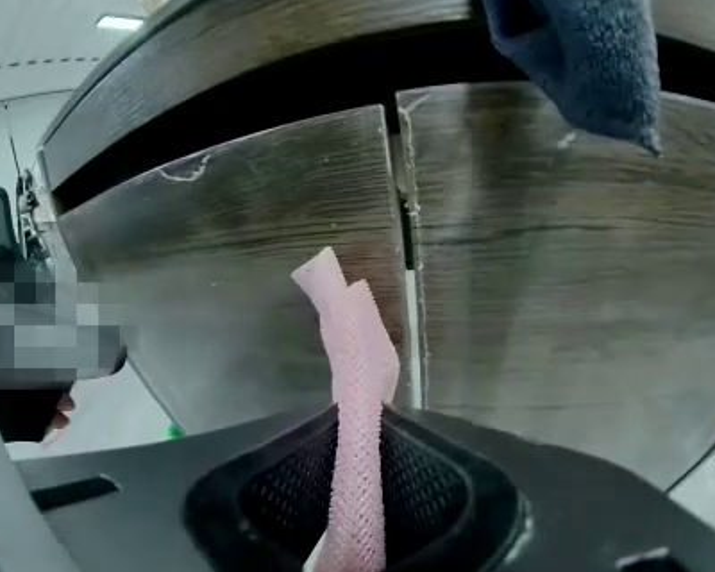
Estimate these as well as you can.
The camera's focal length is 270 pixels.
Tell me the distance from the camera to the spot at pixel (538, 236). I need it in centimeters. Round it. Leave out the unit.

11

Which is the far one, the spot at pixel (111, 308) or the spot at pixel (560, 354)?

spot at pixel (111, 308)

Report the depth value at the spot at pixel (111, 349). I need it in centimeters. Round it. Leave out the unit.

12

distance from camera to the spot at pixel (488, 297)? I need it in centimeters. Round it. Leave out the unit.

14

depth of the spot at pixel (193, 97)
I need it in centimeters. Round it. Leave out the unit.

12

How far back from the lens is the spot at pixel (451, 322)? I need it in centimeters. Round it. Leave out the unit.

15

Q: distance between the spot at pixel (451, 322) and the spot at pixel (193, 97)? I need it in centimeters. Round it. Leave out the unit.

19

